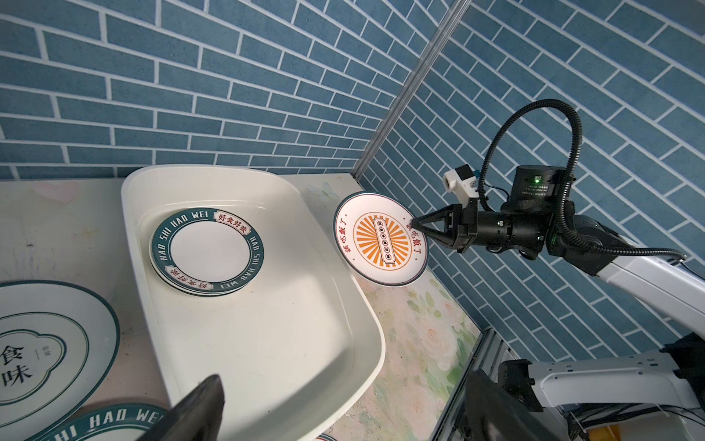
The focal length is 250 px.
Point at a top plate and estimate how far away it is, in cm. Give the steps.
Pixel: (383, 247)
Edges: (342, 200), (418, 277)
Span in the image = √((418 − 342)² + (277 − 200)²) = 108 px
Actual span ≈ 17.3 cm
Depth = focal length × actual span ÷ span in the image = 250 × 17.3 ÷ 108 = 40.0 cm
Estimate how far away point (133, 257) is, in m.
0.320
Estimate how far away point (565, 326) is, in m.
0.694
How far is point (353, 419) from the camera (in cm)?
42.2
